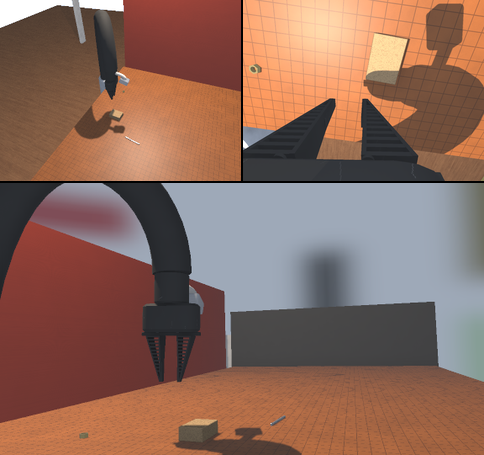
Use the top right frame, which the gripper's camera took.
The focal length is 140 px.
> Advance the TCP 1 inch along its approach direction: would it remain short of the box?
Yes
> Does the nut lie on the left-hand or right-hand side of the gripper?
Left
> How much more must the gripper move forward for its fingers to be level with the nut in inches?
Approx. 3.8 inches
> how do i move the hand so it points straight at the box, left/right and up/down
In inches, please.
1.6 inches to the right, 1.1 inches up
